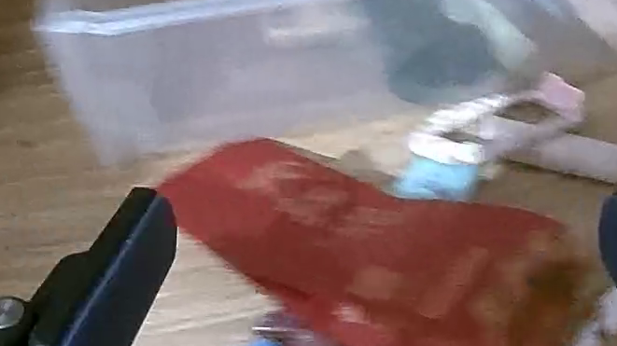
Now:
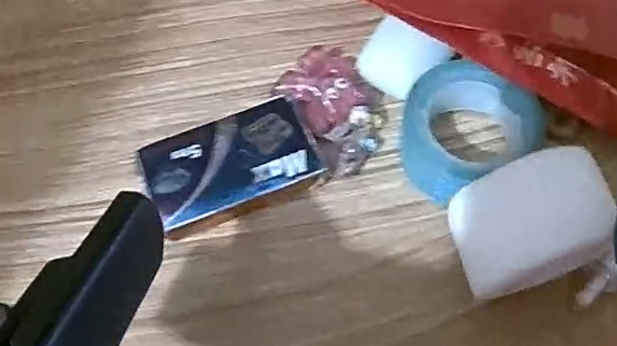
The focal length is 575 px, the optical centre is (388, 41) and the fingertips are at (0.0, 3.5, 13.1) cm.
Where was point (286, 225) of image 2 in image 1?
out of view
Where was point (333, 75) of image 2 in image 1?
[308, 319]
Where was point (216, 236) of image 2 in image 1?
out of view
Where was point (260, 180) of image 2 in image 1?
out of view
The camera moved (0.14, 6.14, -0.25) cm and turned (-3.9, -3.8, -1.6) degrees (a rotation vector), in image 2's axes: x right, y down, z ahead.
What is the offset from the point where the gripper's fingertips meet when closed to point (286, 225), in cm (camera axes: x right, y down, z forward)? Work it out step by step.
Match in image 1: out of view, so can't triangulate
Depth by eye: about 14.5 cm
Right of the camera: about -2.7 cm
Down from the camera: about 4.9 cm
Offset = (right, down, depth) - fingertips = (-2.7, 4.9, 14.5) - (0.0, 3.5, 13.1) = (-2.7, 1.4, 1.4) cm
Is that point where the fingertips would close? maybe
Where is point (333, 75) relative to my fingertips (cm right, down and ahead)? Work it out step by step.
Match in image 1: (308, 319)
Lens distortion: too large to triangulate
Depth by eye: about 16.6 cm
Right of the camera = (x - centre x) * depth / focal length = (333 - 388) * 16.6 / 575 = -1.6 cm
Down from the camera = (y - centre y) * depth / focal length = (75 - 41) * 16.6 / 575 = 1.0 cm
Offset = (right, down, depth) - fingertips = (-1.6, 1.0, 16.6) - (0.0, 3.5, 13.1) = (-1.6, -2.5, 3.5) cm
Is that point where the fingertips would close? no
